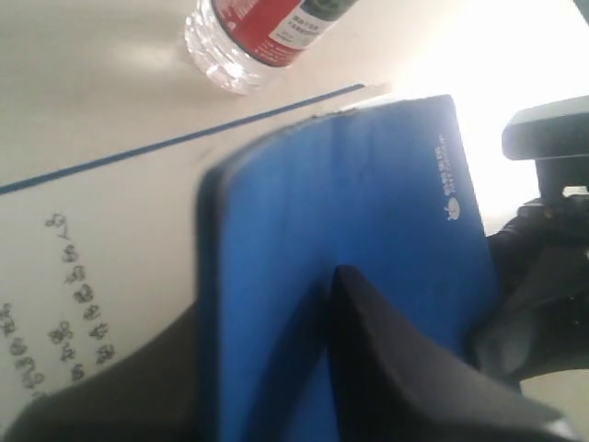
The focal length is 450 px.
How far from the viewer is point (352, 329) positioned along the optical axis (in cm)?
9.2

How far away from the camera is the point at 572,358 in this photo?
9.00 inches

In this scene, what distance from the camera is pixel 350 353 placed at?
0.077 m

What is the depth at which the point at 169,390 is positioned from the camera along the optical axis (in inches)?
2.44

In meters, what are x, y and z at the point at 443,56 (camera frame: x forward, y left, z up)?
(0.558, -0.184, 0.176)

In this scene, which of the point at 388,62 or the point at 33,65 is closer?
the point at 33,65

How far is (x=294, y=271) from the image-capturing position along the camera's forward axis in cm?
10.9

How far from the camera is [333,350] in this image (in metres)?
0.078

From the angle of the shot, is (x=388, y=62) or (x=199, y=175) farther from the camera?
(x=388, y=62)

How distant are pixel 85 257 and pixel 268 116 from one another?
0.157 m

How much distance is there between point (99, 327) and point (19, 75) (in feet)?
0.400

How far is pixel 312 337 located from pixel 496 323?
0.527 ft

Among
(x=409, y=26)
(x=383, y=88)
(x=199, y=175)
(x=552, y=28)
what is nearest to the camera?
(x=199, y=175)

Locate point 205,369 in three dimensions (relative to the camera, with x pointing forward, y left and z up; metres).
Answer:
(0.070, 0.013, -0.026)

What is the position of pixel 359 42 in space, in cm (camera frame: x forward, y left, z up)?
(43.7, -6.4, 15.1)

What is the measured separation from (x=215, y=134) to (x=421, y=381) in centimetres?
22.5

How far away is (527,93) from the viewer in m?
0.712

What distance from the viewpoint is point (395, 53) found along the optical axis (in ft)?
1.562

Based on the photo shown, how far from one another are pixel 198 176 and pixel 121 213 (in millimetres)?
50

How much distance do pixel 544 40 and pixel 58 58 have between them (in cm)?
98.6

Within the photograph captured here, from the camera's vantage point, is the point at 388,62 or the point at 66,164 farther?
the point at 388,62

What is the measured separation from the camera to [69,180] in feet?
0.678

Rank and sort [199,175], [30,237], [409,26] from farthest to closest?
[409,26], [199,175], [30,237]
